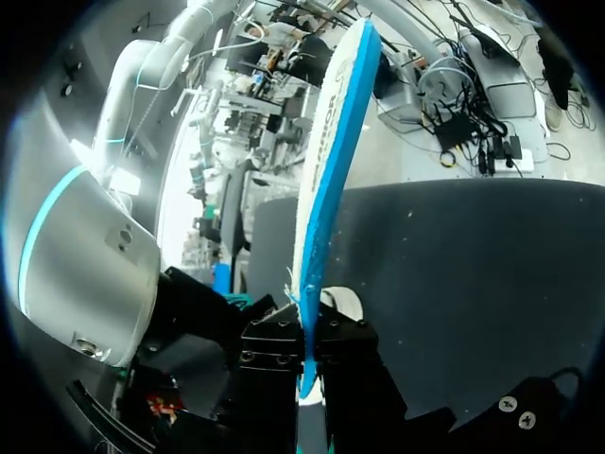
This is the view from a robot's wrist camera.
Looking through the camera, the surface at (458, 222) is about 153 mm away.
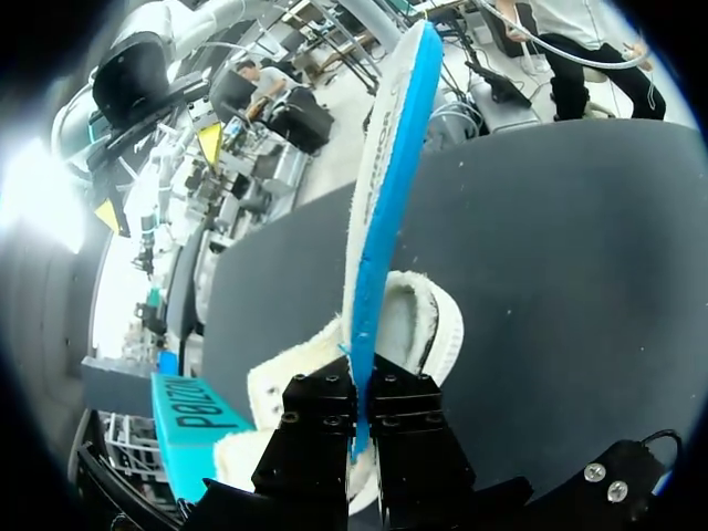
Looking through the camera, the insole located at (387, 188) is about 59 mm away.
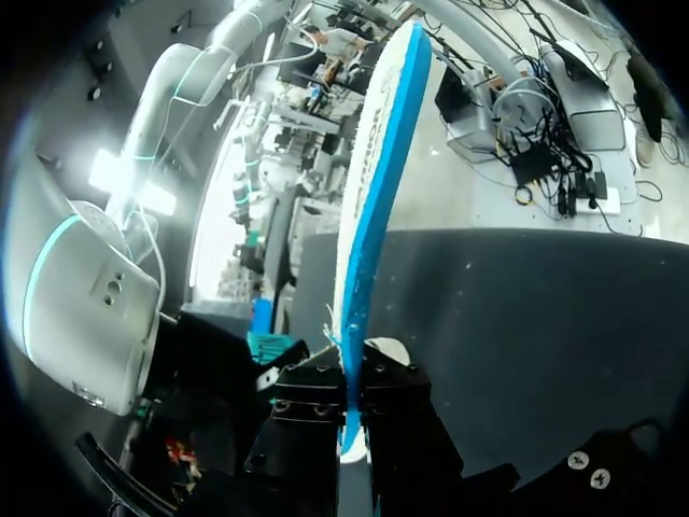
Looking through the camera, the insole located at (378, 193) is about 62 mm away.
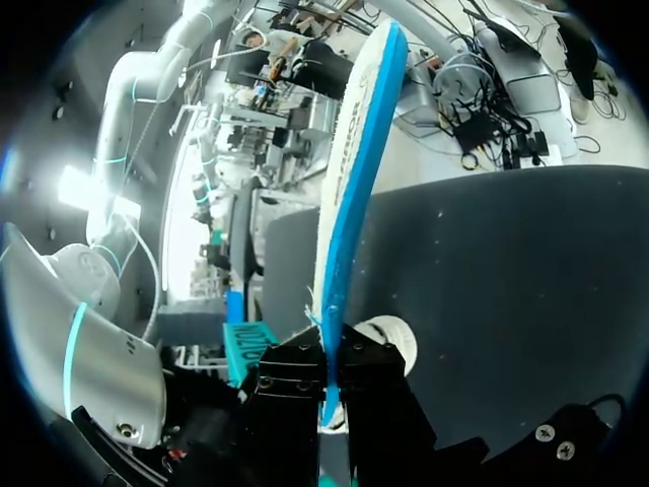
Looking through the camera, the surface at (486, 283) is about 152 mm away.
